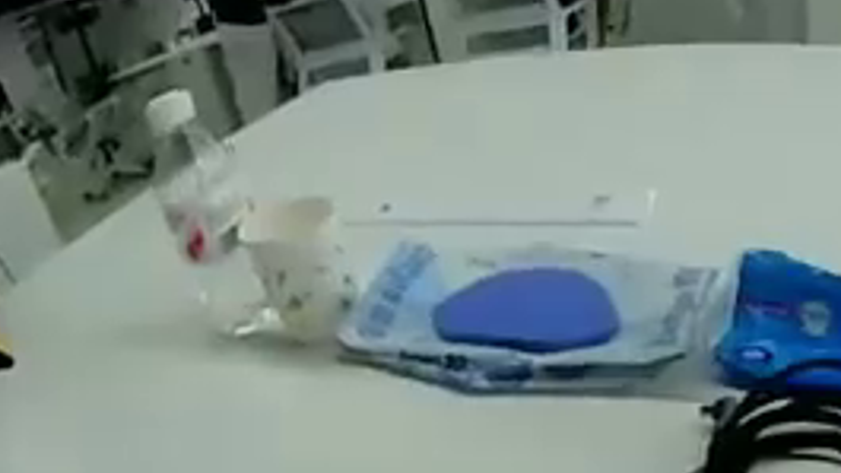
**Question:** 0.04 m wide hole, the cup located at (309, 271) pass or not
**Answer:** no

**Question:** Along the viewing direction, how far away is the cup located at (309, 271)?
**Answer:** 0.401 m

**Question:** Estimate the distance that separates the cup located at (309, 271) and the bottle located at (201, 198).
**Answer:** 0.092 m

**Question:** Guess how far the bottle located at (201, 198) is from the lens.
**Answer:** 0.407 m

